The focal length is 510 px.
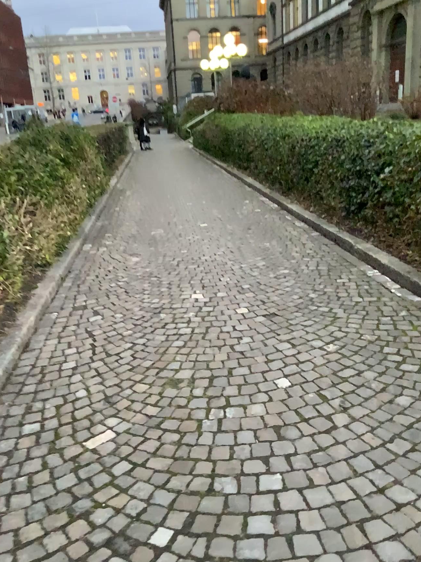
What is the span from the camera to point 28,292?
15.3 ft

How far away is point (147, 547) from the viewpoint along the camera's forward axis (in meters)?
1.85

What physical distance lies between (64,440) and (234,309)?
1855mm

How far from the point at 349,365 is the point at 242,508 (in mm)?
1301

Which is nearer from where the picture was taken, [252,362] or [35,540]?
[35,540]

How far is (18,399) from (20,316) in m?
1.30

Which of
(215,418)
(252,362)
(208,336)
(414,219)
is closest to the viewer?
(215,418)

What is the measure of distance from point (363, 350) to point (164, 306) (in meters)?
1.72

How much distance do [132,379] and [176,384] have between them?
0.29 m

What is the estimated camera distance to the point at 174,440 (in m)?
2.45

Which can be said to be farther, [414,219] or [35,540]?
[414,219]

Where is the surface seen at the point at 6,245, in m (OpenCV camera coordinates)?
(-1.62, -0.28, 4.08)

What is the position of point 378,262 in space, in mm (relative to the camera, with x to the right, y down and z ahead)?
(1634, -174, 4998)

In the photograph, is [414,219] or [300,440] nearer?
[300,440]

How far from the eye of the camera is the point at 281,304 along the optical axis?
4068 millimetres

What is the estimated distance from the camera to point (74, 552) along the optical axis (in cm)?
185

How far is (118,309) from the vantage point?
14.1ft

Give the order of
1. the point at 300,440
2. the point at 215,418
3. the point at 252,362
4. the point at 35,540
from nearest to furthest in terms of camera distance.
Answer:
the point at 35,540 < the point at 300,440 < the point at 215,418 < the point at 252,362

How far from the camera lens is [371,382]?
9.24 ft

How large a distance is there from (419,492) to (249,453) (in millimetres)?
712

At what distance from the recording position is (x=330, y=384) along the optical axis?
282cm

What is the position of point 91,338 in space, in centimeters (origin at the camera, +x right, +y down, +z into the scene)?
(-87, 42, 375)

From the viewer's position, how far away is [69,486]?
2.20 meters
